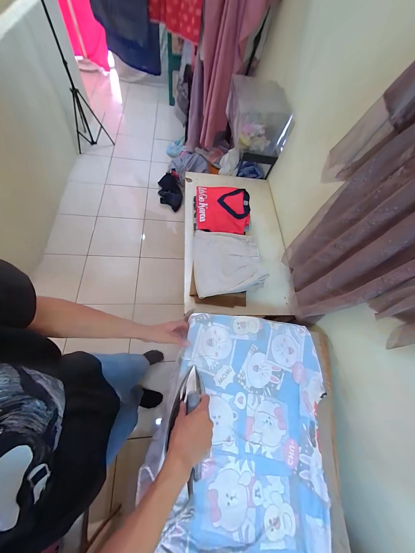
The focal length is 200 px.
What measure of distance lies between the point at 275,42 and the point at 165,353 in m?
2.040

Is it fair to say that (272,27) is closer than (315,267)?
No

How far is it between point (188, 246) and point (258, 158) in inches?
26.12

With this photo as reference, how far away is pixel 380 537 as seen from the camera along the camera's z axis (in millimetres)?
551

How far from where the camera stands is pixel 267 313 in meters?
0.819

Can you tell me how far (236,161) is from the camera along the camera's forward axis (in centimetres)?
119.5

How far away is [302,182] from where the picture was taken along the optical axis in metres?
1.176

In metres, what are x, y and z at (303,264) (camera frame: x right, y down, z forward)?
(0.386, -0.049, 0.788)

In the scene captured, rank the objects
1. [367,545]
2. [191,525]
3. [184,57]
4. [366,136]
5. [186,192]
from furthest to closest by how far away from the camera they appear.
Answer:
[184,57] > [186,192] > [367,545] > [366,136] > [191,525]

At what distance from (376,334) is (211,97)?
170.0cm

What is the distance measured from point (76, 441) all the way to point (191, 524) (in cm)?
32.2

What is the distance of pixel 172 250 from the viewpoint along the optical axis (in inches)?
66.75

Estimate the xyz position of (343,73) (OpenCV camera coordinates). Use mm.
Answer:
(584, -872, 837)

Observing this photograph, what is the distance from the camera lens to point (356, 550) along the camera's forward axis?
22.31 inches

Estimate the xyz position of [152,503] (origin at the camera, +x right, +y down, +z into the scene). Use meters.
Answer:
(-0.087, 0.360, 0.310)

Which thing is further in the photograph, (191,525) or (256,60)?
(256,60)

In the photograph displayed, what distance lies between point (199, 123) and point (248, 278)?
1523 millimetres

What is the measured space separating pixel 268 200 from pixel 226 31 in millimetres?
836

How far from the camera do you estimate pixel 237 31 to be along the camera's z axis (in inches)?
39.46

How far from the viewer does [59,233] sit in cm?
181.1

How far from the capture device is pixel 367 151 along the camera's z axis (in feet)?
1.678

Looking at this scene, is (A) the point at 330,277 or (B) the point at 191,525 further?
(A) the point at 330,277

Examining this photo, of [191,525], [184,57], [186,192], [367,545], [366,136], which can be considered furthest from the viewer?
[184,57]
